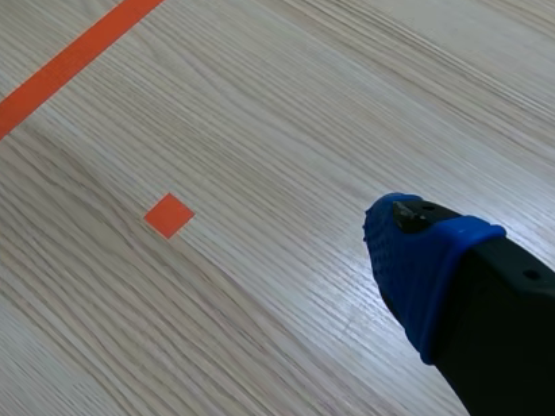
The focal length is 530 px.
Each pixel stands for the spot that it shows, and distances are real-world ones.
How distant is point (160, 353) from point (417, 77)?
0.23 metres

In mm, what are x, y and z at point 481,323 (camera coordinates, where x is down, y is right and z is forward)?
(19, 33, 90)

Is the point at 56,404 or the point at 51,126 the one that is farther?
the point at 51,126

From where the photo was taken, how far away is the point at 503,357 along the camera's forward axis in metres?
0.09

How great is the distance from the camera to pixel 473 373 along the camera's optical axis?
9.4cm

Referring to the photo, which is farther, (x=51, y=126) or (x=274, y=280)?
(x=51, y=126)

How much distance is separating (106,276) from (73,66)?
13.8cm

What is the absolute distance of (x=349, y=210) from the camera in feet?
0.97

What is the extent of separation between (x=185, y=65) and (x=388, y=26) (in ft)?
0.45

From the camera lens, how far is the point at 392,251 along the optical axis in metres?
0.11

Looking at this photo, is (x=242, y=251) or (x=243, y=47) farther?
(x=243, y=47)

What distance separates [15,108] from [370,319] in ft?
0.77

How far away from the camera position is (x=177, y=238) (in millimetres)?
278

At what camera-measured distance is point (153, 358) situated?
0.827ft

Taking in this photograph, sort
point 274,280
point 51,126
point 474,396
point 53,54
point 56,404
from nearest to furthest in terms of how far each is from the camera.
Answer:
point 474,396 < point 56,404 < point 274,280 < point 51,126 < point 53,54

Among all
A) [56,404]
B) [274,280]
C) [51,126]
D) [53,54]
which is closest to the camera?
[56,404]

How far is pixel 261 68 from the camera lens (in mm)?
328

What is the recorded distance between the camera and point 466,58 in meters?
0.35

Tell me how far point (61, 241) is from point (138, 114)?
8.7 centimetres

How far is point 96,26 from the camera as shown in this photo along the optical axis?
0.33 m

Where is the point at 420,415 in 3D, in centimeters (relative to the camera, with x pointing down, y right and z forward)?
(9.7, 6.6, 25.5)

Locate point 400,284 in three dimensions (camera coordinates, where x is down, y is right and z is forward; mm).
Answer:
(15, 24, 109)

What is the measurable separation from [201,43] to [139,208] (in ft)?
0.39
